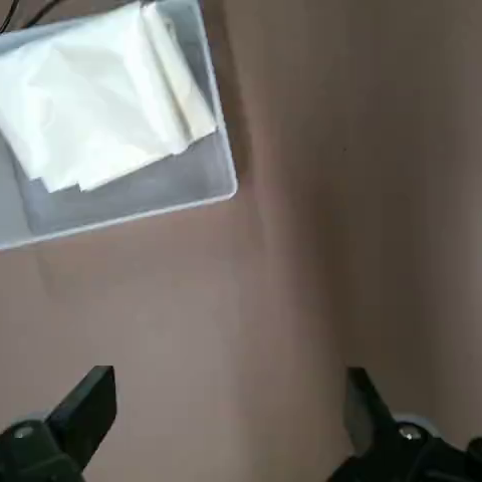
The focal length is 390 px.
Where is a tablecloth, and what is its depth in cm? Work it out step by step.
Position in the image: (92, 95)
Edges: (6, 138), (186, 63)
Span in pixels = √((186 - 6)² + (138 - 63)²) = 195 px
Actual span ≈ 25.5 cm
Depth = focal length · actual span / span in pixels = 390 · 25.5 / 195 = 51.0 cm
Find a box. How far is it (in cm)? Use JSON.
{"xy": [102, 211], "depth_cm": 57.2}
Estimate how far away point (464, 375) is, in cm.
60.3
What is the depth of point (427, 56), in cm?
55.9
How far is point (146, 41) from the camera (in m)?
0.454
